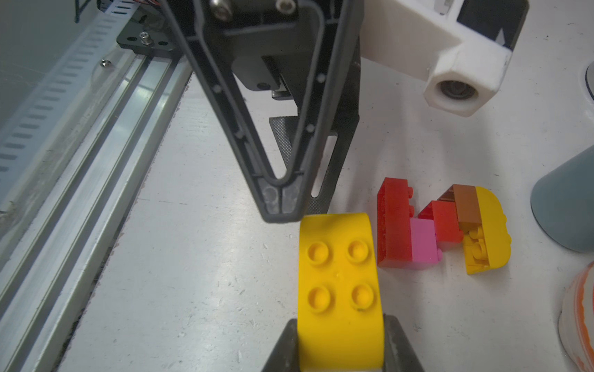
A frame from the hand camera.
What's the extra depth of the point at x=176, y=147 beyond the point at x=593, y=366?

130 millimetres

Has the point at x=537, y=176 got more than 500 millimetres of space between it and the camera?

No

Which is closer to where the photo was taken from, the point at x=559, y=78 or the point at x=71, y=241?

The point at x=71, y=241

Please identify which of the point at x=587, y=17 and the point at x=471, y=352 is nearest the camera.

The point at x=471, y=352

The point at x=593, y=366 is how far from the point at x=471, y=352?

65 millimetres

